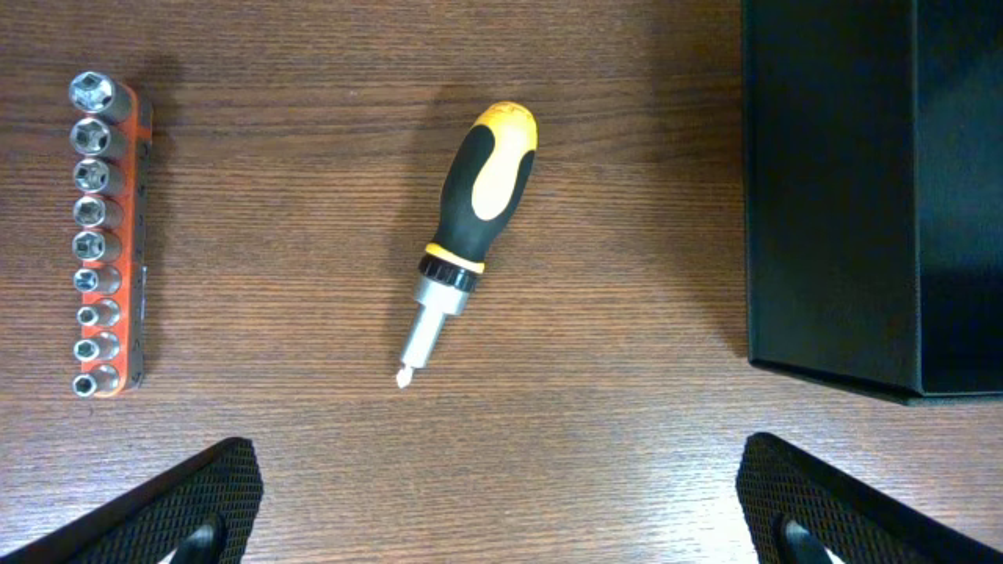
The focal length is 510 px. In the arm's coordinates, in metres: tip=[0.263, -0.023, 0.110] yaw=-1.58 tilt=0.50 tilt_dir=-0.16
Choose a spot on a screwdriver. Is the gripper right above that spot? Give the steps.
Screwdriver: pixel (472, 235)
Where the gripper would land: (476, 373)
Gap right in the image ≈ -0.004 m
Gap up in the image ≈ 0.056 m
Image right, in the arm's axes = (cos(yaw), sin(yaw)) = (cos(-1.58), sin(-1.58)) = (-0.009, -1.000)
Image up, in the arm's axes = (-sin(yaw), cos(yaw)) = (1.000, -0.009)
Move = gap right × image right + gap up × image up = -0.004 × (-0.009, -1.000) + 0.056 × (1.000, -0.009) = (0.056, 0.003) m
Goal = tip + move = (0.263, -0.023) + (0.056, 0.003) = (0.319, -0.020) m
Distance to move = √(0.056² + 0.003²) = 0.056 m
Lined up (within 0.02 m)? 0.056 ≥ 0.02, so no
